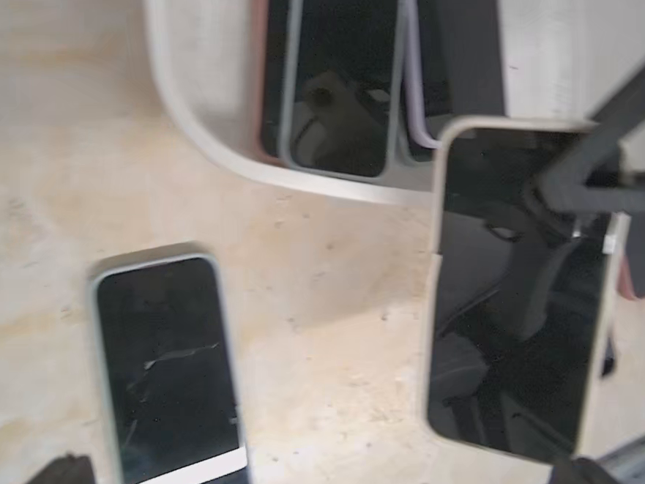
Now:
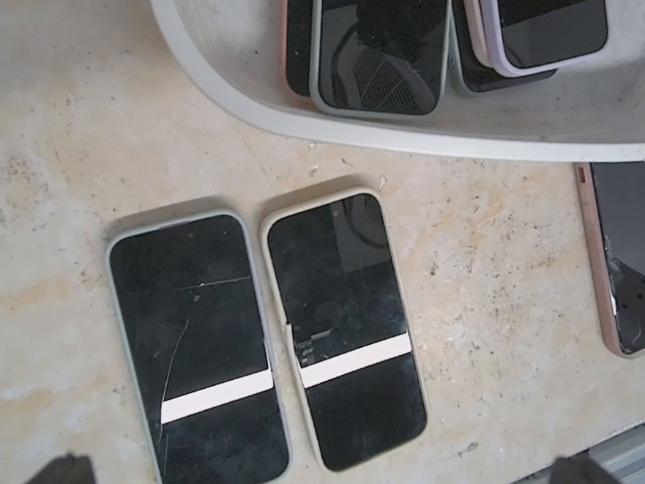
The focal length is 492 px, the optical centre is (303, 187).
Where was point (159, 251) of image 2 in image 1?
[139, 288]
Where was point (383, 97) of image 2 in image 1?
[341, 161]
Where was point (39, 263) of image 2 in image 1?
[26, 298]
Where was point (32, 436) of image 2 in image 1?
[2, 469]
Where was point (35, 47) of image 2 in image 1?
[42, 106]
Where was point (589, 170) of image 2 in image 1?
hidden
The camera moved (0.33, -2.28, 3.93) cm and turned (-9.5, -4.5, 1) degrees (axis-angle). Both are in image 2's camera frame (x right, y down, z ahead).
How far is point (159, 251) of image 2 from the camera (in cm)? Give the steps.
Same point in image 1: (139, 288)
Lens distortion: small, but non-square pixels can throw off triangulation
Depth by eye ≈ 25.2 cm
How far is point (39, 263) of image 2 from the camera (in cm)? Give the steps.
Same point in image 1: (26, 298)
Lens distortion: small, but non-square pixels can throw off triangulation
Depth by eye ≈ 24.6 cm
